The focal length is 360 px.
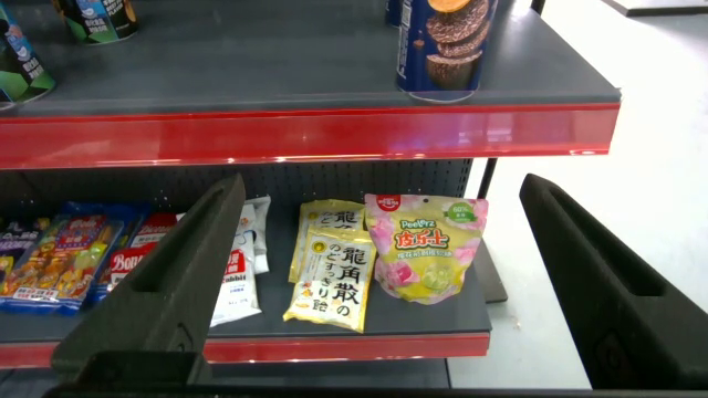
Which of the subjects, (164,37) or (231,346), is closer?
(164,37)

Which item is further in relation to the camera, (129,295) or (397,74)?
(397,74)

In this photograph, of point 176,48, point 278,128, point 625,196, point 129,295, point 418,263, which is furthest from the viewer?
point 625,196

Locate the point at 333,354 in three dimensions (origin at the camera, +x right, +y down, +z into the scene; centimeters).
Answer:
(-3.6, 25.8, 61.3)

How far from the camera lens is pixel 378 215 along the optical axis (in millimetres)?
549

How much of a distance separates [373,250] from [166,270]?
2.029 ft

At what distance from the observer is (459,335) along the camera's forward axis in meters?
0.606

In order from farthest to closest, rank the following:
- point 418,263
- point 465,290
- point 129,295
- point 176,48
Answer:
point 465,290, point 418,263, point 176,48, point 129,295

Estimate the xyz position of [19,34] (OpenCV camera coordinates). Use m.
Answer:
(-0.258, -0.127, 0.280)

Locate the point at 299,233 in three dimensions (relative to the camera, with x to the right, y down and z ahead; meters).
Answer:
(-0.109, 0.066, 0.719)

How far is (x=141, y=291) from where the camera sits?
80mm

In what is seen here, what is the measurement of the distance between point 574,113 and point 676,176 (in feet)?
6.049

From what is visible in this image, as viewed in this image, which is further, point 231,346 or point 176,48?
point 231,346

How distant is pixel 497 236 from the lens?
1.409m

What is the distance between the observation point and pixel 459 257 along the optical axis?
571 mm

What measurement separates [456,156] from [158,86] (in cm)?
25.2

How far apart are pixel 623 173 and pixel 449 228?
1548 millimetres

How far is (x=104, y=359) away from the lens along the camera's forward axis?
6.3 cm

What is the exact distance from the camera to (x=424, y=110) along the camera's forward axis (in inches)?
10.78

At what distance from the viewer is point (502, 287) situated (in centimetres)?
123.3

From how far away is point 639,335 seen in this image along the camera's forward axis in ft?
0.246

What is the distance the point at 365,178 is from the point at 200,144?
1.654 feet

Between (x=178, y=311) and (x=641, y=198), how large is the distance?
192.8 cm
